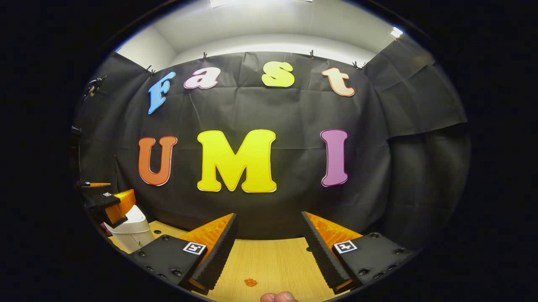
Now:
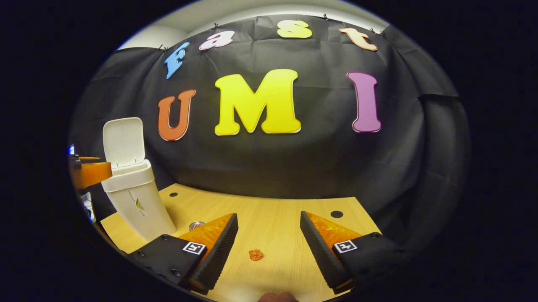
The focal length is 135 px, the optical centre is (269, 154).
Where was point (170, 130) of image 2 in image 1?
[151, 174]
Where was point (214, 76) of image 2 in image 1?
[196, 127]
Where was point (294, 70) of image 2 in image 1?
[272, 131]
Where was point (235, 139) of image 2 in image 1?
[216, 194]
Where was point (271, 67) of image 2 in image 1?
[251, 125]
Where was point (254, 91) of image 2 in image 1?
[234, 152]
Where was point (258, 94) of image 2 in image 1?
[238, 156]
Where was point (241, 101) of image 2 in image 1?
[222, 161]
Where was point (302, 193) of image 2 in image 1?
[278, 236]
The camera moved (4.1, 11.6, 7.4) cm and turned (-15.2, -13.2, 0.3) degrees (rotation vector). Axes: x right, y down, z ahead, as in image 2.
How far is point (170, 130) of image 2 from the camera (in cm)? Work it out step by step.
In image 1: (151, 174)
Lens distortion: too large to triangulate
Depth by eye ≈ 55.4 cm
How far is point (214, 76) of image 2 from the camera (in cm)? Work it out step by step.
In image 1: (196, 127)
Lens distortion: too large to triangulate
Depth by eye ≈ 49.0 cm
